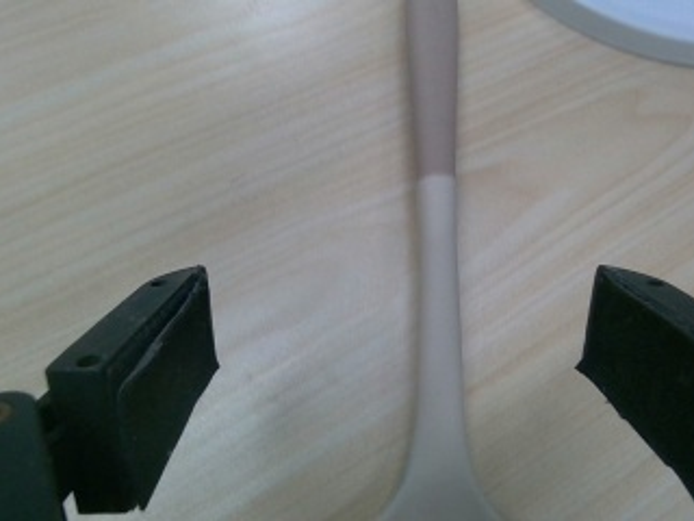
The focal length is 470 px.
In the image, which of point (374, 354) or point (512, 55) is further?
point (512, 55)

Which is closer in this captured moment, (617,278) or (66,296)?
(617,278)

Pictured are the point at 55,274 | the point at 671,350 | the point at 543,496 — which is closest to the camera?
the point at 671,350

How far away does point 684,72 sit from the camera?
0.207 meters

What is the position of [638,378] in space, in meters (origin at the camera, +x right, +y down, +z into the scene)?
(0.051, 0.021, 0.081)

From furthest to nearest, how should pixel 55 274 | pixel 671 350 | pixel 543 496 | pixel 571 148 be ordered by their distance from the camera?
pixel 571 148 → pixel 55 274 → pixel 543 496 → pixel 671 350

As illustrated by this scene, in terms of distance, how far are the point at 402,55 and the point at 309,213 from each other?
88 millimetres

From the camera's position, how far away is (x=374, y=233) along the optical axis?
0.178m

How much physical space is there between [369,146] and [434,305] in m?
0.070

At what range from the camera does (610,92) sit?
20.2cm

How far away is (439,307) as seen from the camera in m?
0.168

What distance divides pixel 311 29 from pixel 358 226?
0.100m

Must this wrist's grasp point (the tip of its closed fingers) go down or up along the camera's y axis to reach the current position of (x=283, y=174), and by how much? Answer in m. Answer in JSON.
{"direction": "up", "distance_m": 0.041}

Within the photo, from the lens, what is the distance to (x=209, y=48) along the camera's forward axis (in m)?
0.208

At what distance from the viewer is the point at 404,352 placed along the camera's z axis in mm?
163

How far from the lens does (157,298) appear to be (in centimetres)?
8.3

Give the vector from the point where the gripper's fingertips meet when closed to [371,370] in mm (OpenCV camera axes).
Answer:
(-3, 30, 48)

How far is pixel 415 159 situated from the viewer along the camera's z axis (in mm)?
189

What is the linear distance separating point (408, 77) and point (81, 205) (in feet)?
0.469

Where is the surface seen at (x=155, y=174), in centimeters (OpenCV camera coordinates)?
(-7.5, -3.4, 18.5)

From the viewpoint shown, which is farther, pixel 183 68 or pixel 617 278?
pixel 183 68

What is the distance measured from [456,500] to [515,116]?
0.150 metres

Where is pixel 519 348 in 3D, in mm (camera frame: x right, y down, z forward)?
(60, 31, 164)

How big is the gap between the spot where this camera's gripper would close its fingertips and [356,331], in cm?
5.6

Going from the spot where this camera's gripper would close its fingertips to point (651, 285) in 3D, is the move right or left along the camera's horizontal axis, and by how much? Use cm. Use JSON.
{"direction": "right", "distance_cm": 4.5}

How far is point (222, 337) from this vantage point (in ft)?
0.537

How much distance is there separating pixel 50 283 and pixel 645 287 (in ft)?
0.595
